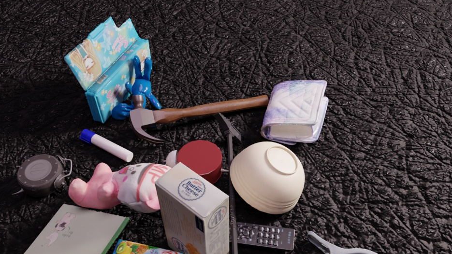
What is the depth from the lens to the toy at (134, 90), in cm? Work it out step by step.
Edges: (150, 58), (113, 118)
Actual span parallel to the image plane ≈ 16.5 cm
Span in pixels = √((150 − 113)² + (118 − 58)²) = 70 px
Focal length ≈ 440 px
Distance from the camera = focal length × actual span / span in pixels = 440 × 16.5 / 70 = 103.7 cm
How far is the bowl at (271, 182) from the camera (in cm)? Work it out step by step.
Edges: (230, 177), (305, 177)
Actual span parallel to the image plane ≈ 14.3 cm
Span in pixels = 305 − 230 = 75 px
Distance from the camera = focal length × actual span / span in pixels = 440 × 14.3 / 75 = 83.9 cm
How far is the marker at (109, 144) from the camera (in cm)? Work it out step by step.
Edges: (80, 132), (132, 159)
Actual span parallel to the image plane ≈ 12.8 cm
Span in pixels = √((132 − 80)² + (159 − 132)²) = 59 px
Distance from the camera = focal length × actual span / span in pixels = 440 × 12.8 / 59 = 95.5 cm
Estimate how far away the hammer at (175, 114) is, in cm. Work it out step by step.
Edges: (129, 118), (268, 103)
Actual span parallel to the image plane ≈ 31.6 cm
Span in pixels = √((268 − 129)² + (118 − 103)²) = 140 px
Distance from the camera = focal length × actual span / span in pixels = 440 × 31.6 / 140 = 99.3 cm
